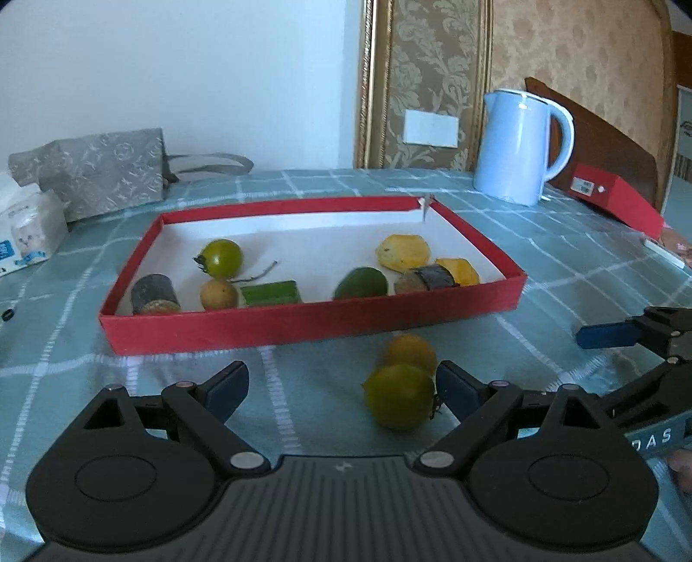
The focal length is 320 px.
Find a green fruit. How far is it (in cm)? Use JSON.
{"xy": [363, 282], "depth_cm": 22.0}
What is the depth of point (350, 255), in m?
0.312
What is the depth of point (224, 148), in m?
0.699
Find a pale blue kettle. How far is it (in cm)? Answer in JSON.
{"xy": [513, 170], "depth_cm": 55.4}
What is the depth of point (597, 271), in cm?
34.1
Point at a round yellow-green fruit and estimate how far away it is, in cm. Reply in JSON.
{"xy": [400, 393], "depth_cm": 14.4}
